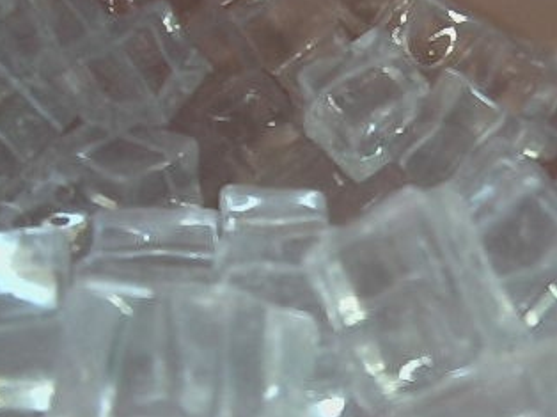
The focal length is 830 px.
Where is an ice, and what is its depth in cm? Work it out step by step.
Pixel: (362, 93)
Endpoints: (319, 144), (406, 53)
Span in the image = sqrt((406 - 319)^2 + (144 - 53)^2) = 126 px
Real span ≈ 3.3 cm
Depth = focal length * real span / span in the image = 830 * 3.3 / 126 = 21.7 cm
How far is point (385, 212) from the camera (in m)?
0.139
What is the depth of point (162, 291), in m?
0.120
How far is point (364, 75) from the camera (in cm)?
21.3
